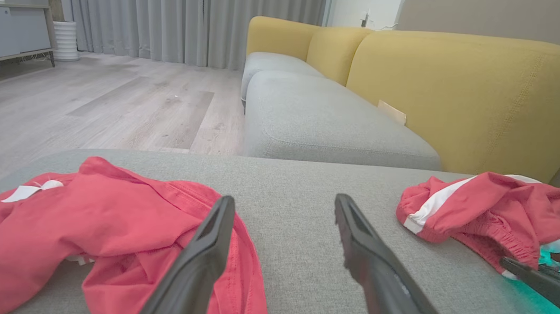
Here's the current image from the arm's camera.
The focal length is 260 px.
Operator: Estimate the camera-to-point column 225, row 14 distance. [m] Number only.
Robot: 3.35
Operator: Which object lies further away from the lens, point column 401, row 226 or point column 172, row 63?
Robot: point column 172, row 63
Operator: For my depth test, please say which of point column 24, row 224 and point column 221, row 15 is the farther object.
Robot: point column 221, row 15
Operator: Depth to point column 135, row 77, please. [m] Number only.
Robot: 2.43
